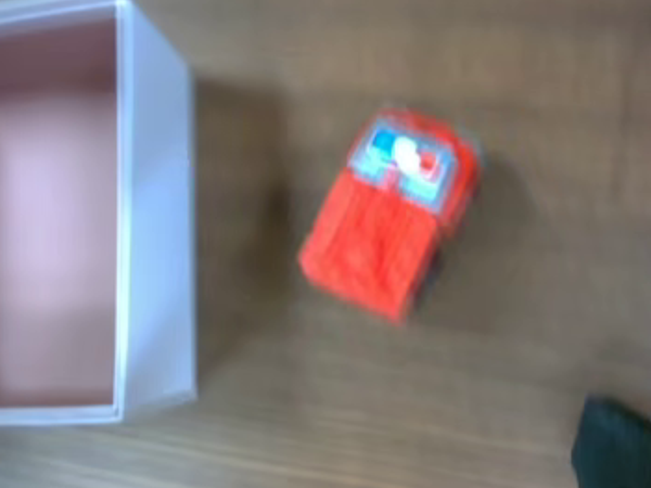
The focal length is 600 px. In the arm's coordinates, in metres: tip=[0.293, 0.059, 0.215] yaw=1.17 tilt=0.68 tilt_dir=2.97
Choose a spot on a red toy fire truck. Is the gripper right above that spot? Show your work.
Red toy fire truck: pixel (405, 186)
Spot straight below the gripper: (361, 366)
Gap right in the image ≈ 0.025 m
Gap up in the image ≈ 0.078 m
Image right, in the arm's axes = (cos(yaw), sin(yaw)) = (cos(1.17), sin(1.17)) = (0.390, 0.921)
Image up, in the arm's axes = (-sin(yaw), cos(yaw)) = (-0.921, 0.390)
Move = gap right · image right + gap up · image up = 0.025 · (0.390, 0.921) + 0.078 · (-0.921, 0.390) = (-0.062, 0.053) m
New position = tip + move = (0.293, 0.059) + (-0.062, 0.053) = (0.231, 0.112) m
Length of the move = √((-0.062)² + 0.053²) = 0.082 m
Lined up (within 0.02 m)? 0.082 ≥ 0.02, so no
